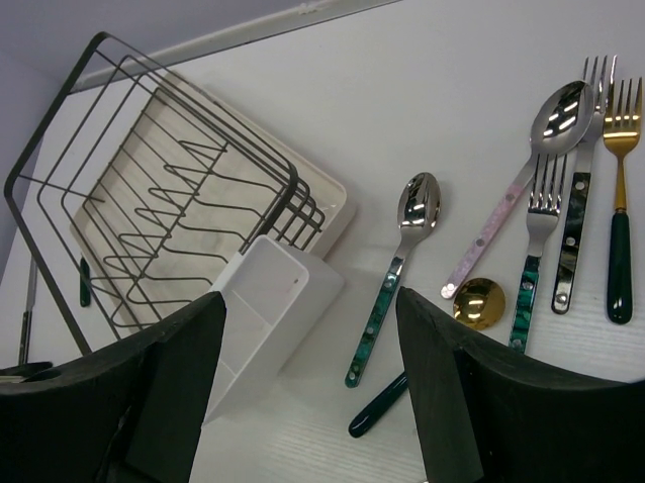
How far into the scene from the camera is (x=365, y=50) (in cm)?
46.3

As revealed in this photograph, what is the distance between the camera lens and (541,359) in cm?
30.5

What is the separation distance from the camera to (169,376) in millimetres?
95

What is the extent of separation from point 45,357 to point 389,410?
566mm

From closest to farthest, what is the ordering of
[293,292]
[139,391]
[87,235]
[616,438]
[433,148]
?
[616,438] → [139,391] → [293,292] → [433,148] → [87,235]

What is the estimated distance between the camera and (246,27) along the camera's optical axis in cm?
59.1

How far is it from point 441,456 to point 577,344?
10.34 inches

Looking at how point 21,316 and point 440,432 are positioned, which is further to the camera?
point 21,316

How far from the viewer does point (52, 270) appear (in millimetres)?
673

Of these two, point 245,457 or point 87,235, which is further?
point 87,235

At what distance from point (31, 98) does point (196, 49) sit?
0.428 metres

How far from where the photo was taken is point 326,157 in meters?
0.452

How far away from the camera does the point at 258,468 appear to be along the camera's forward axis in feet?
1.307

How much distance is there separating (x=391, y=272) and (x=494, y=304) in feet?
0.313

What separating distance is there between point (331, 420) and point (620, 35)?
42.3 cm

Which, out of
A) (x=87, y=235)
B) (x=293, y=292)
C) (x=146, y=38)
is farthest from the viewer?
(x=146, y=38)

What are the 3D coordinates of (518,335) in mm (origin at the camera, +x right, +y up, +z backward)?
(154, -75, -311)

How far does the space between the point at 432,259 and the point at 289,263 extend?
147 mm

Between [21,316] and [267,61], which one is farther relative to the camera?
[21,316]

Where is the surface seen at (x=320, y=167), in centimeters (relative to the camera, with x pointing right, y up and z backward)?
(-0.2, 8.4, -45.1)

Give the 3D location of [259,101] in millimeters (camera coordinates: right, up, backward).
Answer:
(-83, 184, -525)

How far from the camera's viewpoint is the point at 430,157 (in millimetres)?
392

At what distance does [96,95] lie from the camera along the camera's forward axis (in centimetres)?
74.5
